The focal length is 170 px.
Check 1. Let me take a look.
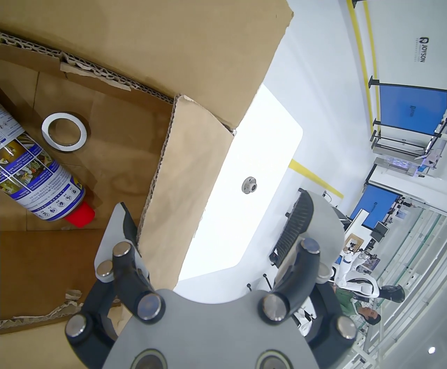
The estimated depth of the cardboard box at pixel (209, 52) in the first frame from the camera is 12.9 cm.
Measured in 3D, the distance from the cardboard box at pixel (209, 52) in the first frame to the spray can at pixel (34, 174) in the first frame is 22.8 cm.
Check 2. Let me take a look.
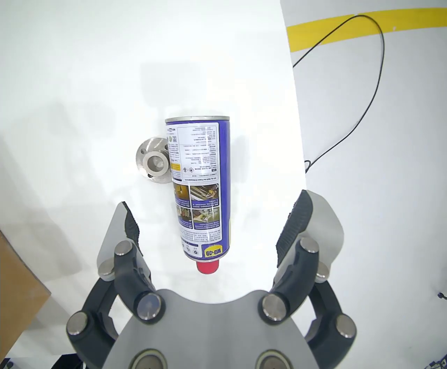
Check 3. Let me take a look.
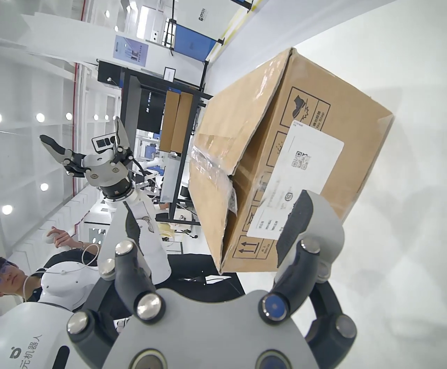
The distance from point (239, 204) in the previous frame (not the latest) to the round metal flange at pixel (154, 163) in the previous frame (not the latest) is 12.8 cm.
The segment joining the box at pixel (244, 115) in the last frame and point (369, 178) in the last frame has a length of 17.9 cm.
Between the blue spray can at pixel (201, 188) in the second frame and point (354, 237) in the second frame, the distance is 135.0 cm.
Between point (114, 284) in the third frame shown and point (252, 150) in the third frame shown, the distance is 15.2 cm.
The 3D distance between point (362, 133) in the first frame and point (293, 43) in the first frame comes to 293.6 cm.
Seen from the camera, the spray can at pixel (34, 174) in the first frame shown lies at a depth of 18.0 cm.
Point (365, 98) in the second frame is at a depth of 78.7 cm.
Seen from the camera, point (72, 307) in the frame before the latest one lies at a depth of 29.7 cm.
